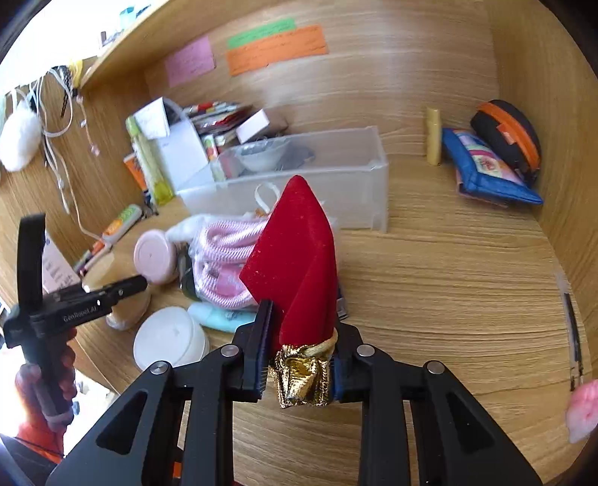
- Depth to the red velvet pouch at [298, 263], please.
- Somewhere near 96 millimetres.
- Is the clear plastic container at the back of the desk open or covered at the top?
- Open at the top
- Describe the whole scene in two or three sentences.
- A black gripper holds a red cloth item with a shiny gold part over a wooden desk. Behind it are a clear plastic container, a bundle of pink cord, round tubs and a pile of papers and stationery. Colored paper notes are stuck to the wooden back panel, and another hand-held gripper is visible at the left.
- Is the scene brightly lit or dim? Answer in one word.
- Bright
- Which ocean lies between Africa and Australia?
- The Indian Ocean lies between Africa and Australia.
